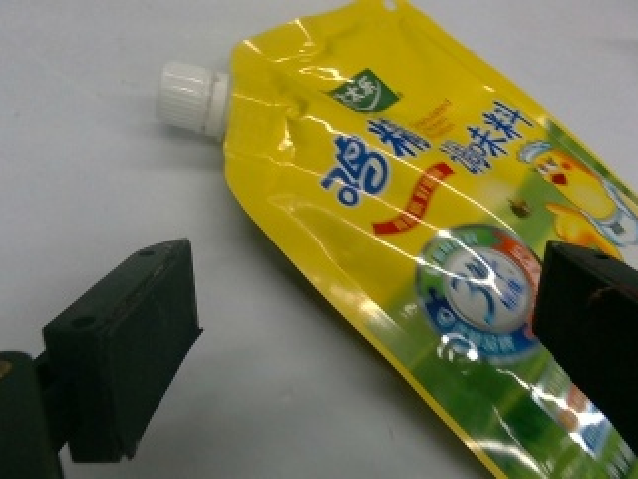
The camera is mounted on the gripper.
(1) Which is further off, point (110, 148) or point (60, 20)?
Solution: point (60, 20)
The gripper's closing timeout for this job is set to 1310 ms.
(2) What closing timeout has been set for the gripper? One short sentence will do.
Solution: The gripper's closing timeout is set to 1310 ms.
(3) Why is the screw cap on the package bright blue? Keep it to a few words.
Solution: The cap is actually white.
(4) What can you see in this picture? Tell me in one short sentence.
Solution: I can see a yellow and green pouch with a capped spout, a pale surface, and two dark gripper fingers.
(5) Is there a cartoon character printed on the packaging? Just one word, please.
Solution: Yes
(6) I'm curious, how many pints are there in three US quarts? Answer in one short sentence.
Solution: Three US quarts make six US pints.
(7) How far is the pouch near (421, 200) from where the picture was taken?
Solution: 5.5 inches
